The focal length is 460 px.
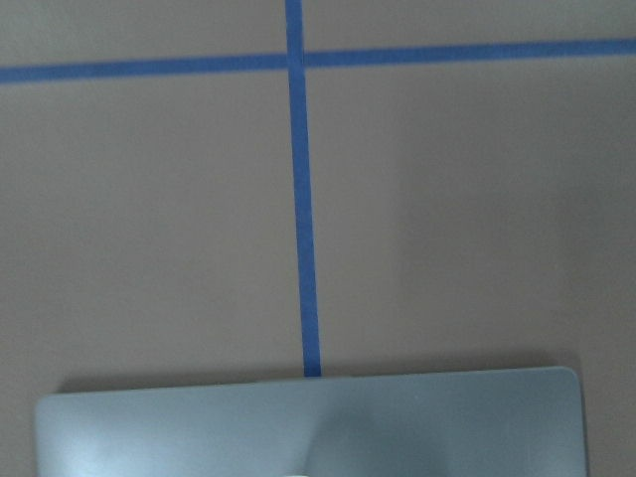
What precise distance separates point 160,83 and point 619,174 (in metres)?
0.265

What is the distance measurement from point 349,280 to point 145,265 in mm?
114

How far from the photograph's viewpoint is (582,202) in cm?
26.2

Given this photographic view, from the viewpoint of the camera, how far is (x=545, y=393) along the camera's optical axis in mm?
247

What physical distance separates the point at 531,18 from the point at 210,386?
0.905 ft

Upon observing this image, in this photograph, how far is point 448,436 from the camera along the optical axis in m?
0.246

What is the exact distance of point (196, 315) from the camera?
0.839 ft

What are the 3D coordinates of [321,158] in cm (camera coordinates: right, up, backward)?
(0.2, 4.6, -25.9)

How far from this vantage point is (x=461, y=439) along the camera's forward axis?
246 millimetres

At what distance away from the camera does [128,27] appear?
26.2 centimetres

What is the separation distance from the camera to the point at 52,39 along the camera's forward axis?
26.1 centimetres

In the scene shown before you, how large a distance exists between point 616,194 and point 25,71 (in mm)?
342

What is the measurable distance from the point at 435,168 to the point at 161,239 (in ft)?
0.522

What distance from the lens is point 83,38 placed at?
0.262 m

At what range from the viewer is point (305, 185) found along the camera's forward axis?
0.258 metres

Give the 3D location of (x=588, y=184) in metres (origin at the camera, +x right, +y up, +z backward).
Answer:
(0.154, 0.032, -0.262)

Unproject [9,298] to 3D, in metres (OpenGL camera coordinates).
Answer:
(-0.170, -0.032, -0.254)
